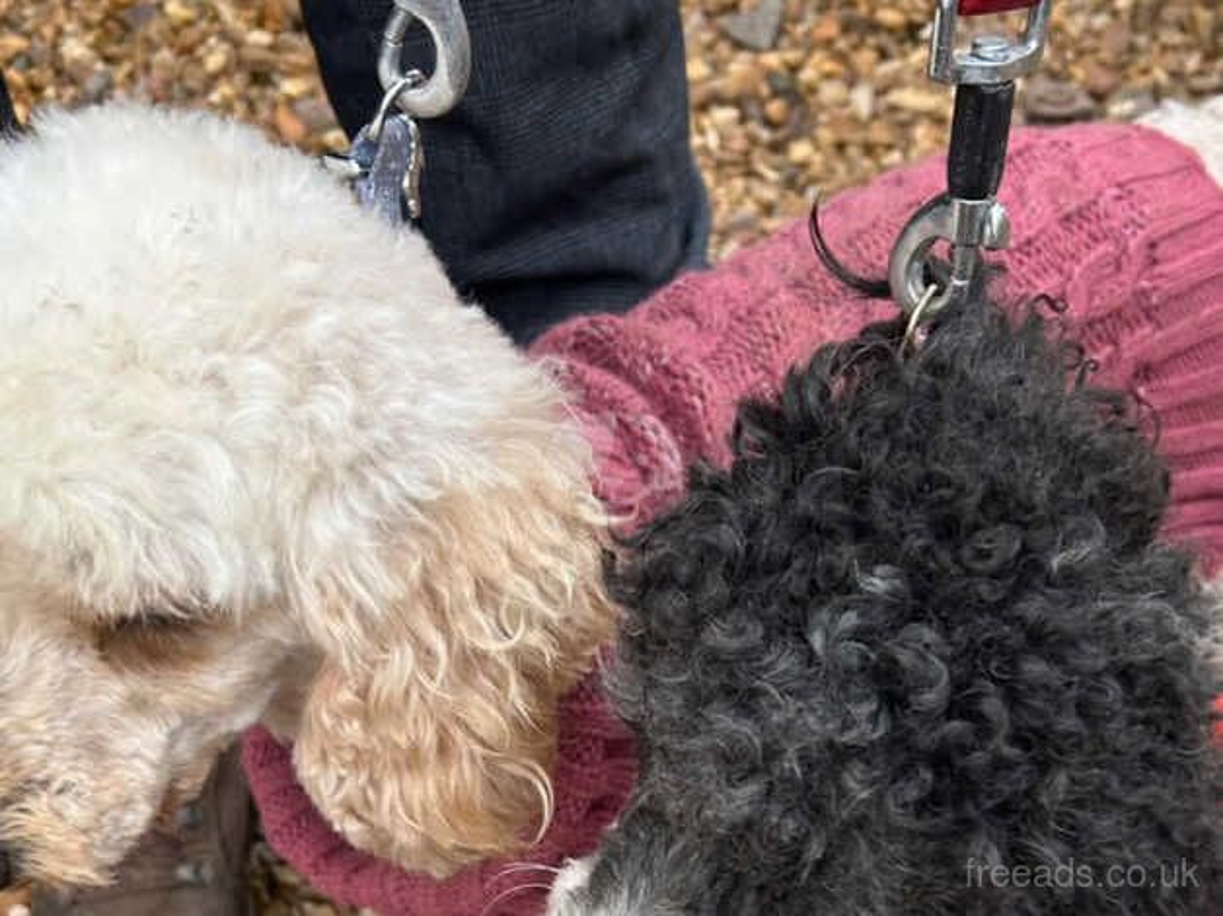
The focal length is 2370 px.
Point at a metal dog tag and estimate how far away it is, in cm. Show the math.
Position in the image: (384, 166)
Opposite edges: (380, 114), (394, 223)
Apparent size = sqrt((394 - 380)^2 + (223 - 114)^2) = 110 px
Physical size ≈ 2.7 cm
Depth = focal length * physical size / apparent size = 2370 * 2.7 / 110 = 58.2 cm
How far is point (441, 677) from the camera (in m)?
0.54
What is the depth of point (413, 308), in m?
0.54
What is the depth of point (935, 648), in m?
0.46
